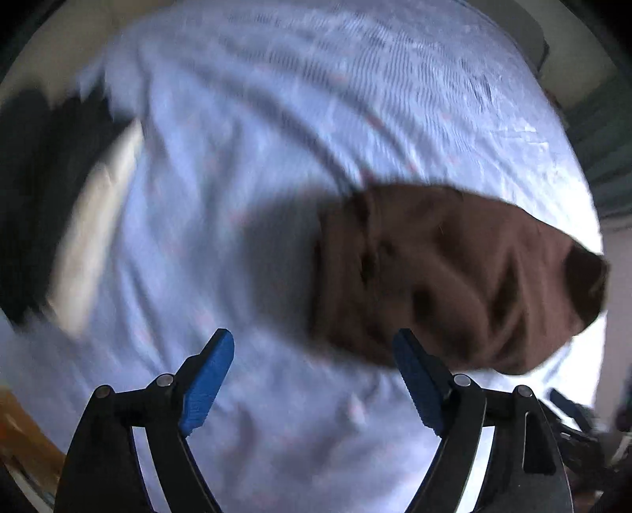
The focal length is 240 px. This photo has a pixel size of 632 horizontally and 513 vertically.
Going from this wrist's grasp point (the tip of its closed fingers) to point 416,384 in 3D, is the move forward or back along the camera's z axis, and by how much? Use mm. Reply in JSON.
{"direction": "back", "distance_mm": 50}

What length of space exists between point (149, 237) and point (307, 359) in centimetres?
17.4

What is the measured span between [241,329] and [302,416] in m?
0.09

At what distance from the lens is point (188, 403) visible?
0.06 metres

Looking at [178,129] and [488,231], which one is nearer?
[488,231]

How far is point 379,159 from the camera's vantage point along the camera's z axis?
216 mm

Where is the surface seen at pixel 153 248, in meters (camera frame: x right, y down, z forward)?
(-0.140, -0.017, 0.183)

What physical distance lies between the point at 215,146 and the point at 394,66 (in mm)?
282

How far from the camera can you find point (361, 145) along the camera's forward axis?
216 mm

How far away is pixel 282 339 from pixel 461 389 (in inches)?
5.61

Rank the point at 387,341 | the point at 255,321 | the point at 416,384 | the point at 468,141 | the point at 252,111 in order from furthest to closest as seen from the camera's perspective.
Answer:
the point at 468,141
the point at 252,111
the point at 255,321
the point at 387,341
the point at 416,384

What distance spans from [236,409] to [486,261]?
245 mm

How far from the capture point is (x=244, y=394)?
0.18 metres

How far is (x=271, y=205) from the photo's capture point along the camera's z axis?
197mm

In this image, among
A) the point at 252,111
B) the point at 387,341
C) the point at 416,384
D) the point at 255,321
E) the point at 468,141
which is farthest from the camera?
the point at 468,141

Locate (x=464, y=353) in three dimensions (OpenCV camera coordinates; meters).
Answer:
(0.124, 0.070, 0.160)

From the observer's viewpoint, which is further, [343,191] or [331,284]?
[343,191]

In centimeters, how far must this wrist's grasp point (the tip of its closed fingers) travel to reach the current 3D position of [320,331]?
4.3

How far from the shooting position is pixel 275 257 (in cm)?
19.2

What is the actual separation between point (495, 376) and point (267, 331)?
0.852ft

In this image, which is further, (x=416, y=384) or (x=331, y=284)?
(x=331, y=284)

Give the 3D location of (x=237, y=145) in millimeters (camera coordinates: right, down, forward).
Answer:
(-71, -116, 203)

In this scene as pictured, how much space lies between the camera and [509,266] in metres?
0.17

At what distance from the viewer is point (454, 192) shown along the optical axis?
0.19 meters

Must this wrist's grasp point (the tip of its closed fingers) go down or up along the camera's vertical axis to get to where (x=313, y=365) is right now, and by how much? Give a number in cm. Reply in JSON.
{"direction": "down", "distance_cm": 4.3}

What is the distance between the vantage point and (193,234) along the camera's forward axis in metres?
0.19

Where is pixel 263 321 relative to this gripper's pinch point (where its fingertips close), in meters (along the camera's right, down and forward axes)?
(-0.037, 0.007, 0.053)
